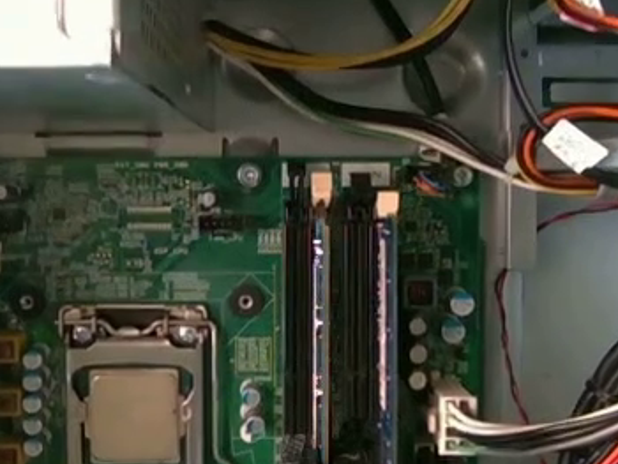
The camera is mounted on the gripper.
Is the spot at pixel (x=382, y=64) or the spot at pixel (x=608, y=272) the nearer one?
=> the spot at pixel (x=382, y=64)
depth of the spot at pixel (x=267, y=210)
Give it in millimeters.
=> 239 mm
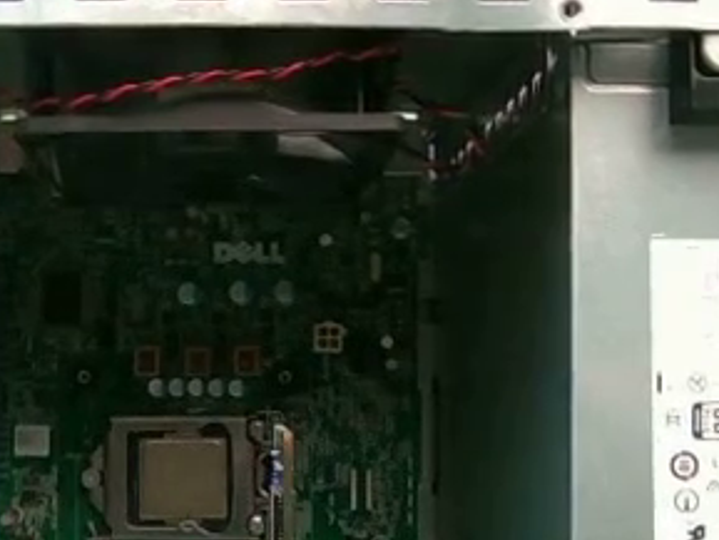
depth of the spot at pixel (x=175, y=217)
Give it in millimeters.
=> 369 mm
